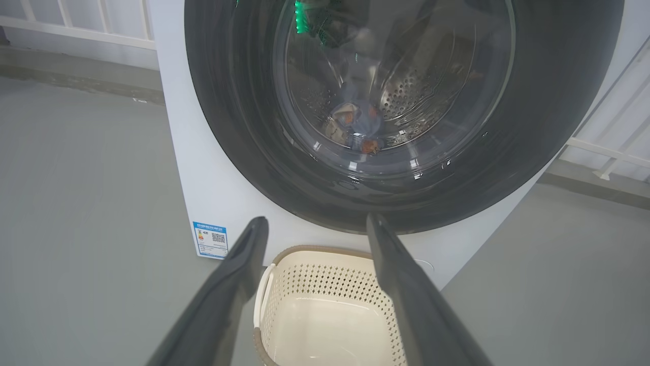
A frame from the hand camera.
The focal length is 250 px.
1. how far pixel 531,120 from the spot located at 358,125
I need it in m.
Roughly 0.227 m.
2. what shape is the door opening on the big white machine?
it's round, like a big circle.
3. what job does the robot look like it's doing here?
probably doing laundry
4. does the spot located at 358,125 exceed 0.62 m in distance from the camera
No.
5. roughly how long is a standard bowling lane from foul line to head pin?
about 18 meters (60 feet)
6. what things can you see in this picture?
washing machine, basket, sticker, railings, gripper fingers, floor
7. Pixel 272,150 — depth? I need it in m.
Roughly 0.354 m.
